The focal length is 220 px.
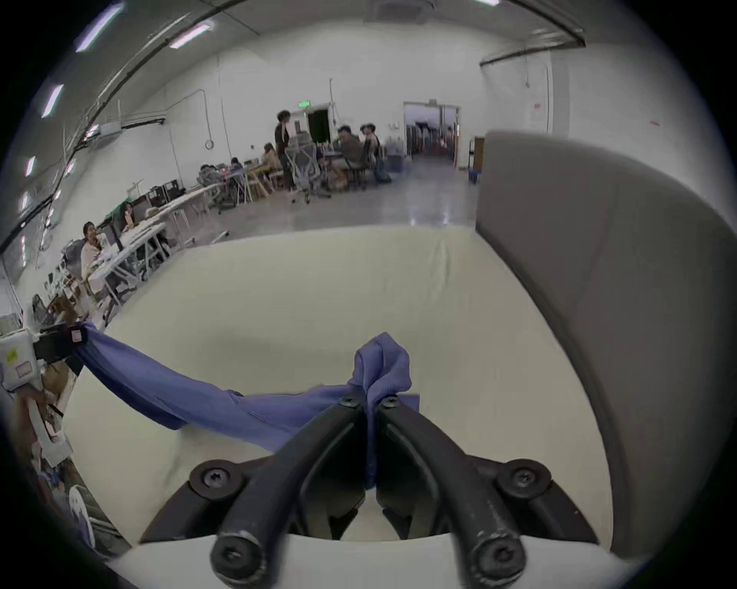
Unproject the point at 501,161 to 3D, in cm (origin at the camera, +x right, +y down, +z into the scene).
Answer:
(52.4, -52.5, 65.1)

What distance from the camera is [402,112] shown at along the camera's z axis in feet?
15.60

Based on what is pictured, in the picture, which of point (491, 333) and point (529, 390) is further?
point (491, 333)

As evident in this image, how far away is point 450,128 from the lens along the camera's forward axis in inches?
198.46

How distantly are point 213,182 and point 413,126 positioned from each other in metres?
5.49

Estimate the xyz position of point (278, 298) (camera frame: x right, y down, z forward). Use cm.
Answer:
(-29.8, 1.3, 68.1)

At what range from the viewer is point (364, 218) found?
2.62 meters

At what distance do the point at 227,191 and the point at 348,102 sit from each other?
4080 mm

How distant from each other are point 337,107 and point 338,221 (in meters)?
4.85

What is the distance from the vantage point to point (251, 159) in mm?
5181

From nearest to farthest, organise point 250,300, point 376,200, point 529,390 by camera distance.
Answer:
1. point 529,390
2. point 250,300
3. point 376,200

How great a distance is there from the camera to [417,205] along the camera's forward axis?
2962mm

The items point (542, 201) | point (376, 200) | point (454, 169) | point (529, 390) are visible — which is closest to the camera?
point (529, 390)

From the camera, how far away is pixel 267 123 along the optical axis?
15.391 ft

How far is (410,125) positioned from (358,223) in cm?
502.9

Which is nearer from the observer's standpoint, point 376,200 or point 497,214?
point 497,214

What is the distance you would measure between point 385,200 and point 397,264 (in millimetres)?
2792

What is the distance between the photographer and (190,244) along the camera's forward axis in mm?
2538

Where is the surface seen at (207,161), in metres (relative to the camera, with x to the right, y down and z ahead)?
(-5.362, -4.451, 5.071)

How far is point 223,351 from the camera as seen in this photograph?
517mm

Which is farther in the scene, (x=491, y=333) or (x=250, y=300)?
(x=250, y=300)

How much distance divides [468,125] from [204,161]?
8.55 meters

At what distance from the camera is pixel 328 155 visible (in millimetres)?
3259
